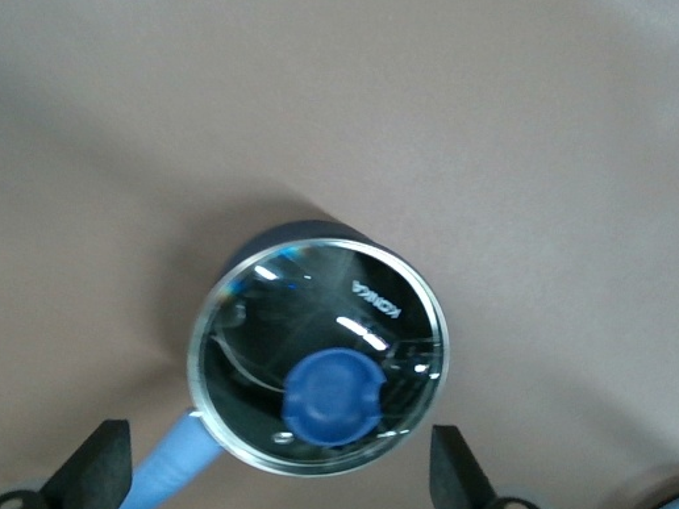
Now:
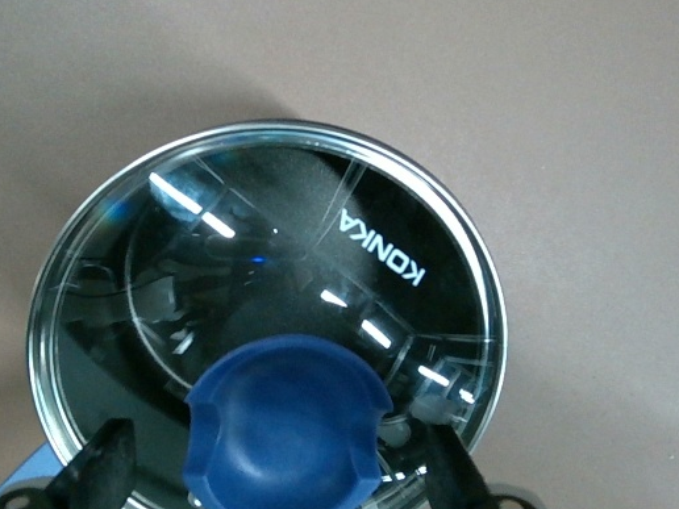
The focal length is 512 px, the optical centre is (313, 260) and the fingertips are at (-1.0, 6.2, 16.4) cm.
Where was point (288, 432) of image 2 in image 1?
[333, 394]
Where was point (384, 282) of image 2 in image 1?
[379, 316]
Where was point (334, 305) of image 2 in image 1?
[349, 328]
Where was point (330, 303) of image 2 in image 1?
[347, 327]
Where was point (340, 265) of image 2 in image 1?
[354, 309]
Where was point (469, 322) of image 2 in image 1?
[428, 333]
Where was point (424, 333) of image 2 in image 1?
[404, 339]
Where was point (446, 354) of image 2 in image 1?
[415, 350]
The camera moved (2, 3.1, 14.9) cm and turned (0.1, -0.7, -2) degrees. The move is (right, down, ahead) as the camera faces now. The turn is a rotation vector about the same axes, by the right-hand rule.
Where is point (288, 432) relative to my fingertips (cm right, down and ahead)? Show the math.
In image 1: (333, 394)
Lens distortion: small
Corrected for the turn = (333, 394) rotated by (-0.1, 0.7, 2) degrees = (335, 396)
Shift in x = 335 - 288 = 47 px
Pixels from centre = 335 - 313 = 22 px
Depth = (focal length · move right - pixels from centre · move ahead) / shift = (512 · 2 - 22 · 14.9) / 47 = (1024 - 327.8) / 47 = 696.2 / 47 = 14.8 cm
Right of the camera = (x - centre x) · depth / focal length = (288 - 313) · 14.8 / 512 = -0.7 cm
Down from the camera = (y - centre y) · depth / focal length = (432 - 260) · 14.8 / 512 = 5.0 cm
From the fingertips = (right, down, depth) - fingertips = (-0.7, 5.0, 14.8) - (-1.0, 6.2, 16.4) = (0.3, -1.2, -1.6) cm
Between the fingers? maybe
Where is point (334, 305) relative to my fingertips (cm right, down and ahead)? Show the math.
In image 1: (349, 328)
Lens distortion: small
Corrected for the turn = (349, 328) rotated by (-0.1, 0.7, 2) degrees = (353, 330)
Shift in y = 330 - 305 = 25 px
Pixels from centre = 330 - 260 = 70 px
Depth = (focal length · move down - pixels from centre · move ahead) / shift = (512 · 3.1 - 70 · 14.9) / 25 = (1587.2 - 1043) / 25 = 544.2 / 25 = 21.8 cm
Right of the camera = (x - centre x) · depth / focal length = (334 - 313) · 21.8 / 512 = 0.9 cm
Down from the camera = (y - centre y) · depth / focal length = (305 - 260) · 21.8 / 512 = 1.9 cm
From the fingertips = (right, down, depth) - fingertips = (0.9, 1.9, 21.8) - (-1.0, 6.2, 16.4) = (1.9, -4.3, 5.4) cm
Between the fingers? no
